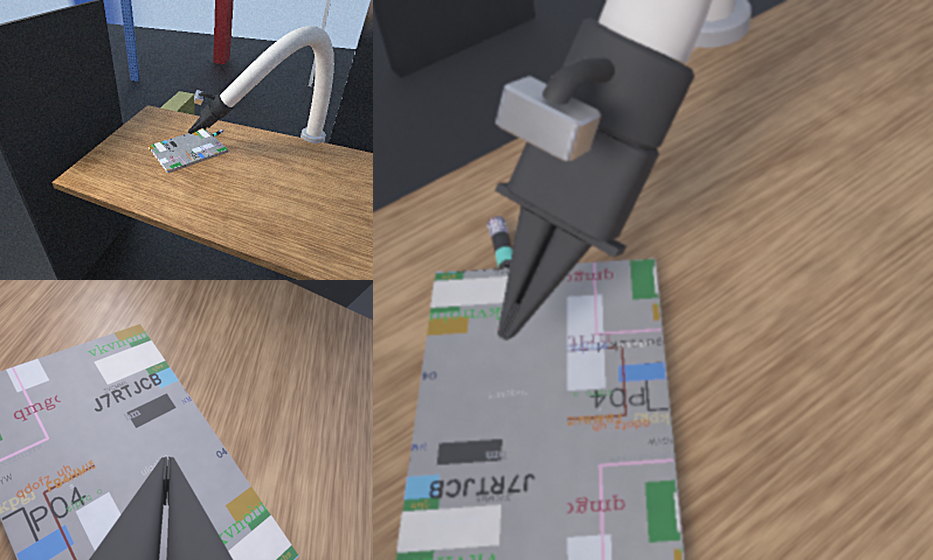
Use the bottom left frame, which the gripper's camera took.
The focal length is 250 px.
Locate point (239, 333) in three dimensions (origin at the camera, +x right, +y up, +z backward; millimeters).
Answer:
(61, 101, -295)

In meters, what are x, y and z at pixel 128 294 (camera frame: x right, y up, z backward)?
(-0.066, 0.142, -0.276)

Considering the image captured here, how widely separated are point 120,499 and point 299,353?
10.34 inches

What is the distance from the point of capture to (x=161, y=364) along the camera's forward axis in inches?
9.25

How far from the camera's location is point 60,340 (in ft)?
0.762

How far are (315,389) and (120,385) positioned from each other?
218 mm

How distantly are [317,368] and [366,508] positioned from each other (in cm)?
15.7

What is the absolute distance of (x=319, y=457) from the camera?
257 millimetres

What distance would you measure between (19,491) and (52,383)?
3.45 inches

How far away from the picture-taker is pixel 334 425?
27.7cm

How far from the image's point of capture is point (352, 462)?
265 mm

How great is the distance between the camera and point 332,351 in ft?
1.058

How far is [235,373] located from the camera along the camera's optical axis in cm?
27.1

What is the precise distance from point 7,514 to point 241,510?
0.555ft

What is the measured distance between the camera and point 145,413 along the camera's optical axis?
0.694 feet

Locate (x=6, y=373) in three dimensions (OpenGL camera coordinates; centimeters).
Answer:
(-14.7, 3.8, -19.3)

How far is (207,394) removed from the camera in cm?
25.2
